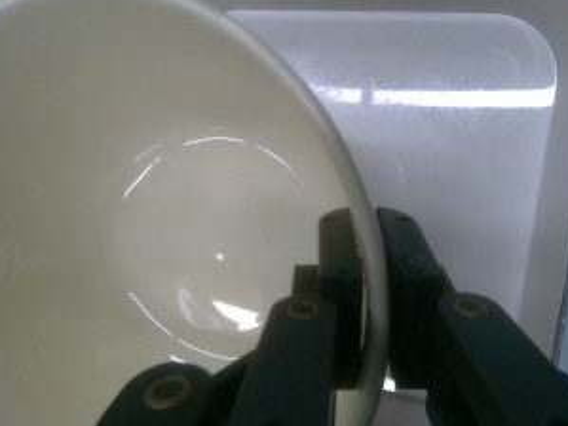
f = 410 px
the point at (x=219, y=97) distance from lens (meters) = 0.128
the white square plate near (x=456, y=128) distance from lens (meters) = 0.132
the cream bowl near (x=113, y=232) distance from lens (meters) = 0.172
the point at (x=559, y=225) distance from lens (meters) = 0.124
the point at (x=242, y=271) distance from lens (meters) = 0.160
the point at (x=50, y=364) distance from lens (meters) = 0.155
